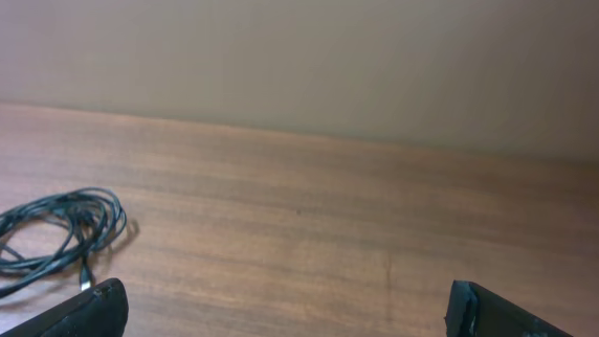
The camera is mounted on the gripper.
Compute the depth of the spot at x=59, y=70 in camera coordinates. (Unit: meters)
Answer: Around 0.625 m.
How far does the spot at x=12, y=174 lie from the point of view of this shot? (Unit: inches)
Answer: Close to 17.4 in.
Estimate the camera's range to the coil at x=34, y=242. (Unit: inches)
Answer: Roughly 13.4 in.
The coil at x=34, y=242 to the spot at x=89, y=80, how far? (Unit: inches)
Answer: Best guess: 15.6 in.
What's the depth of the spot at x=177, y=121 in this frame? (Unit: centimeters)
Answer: 63.6 cm.
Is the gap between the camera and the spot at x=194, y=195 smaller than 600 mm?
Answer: yes
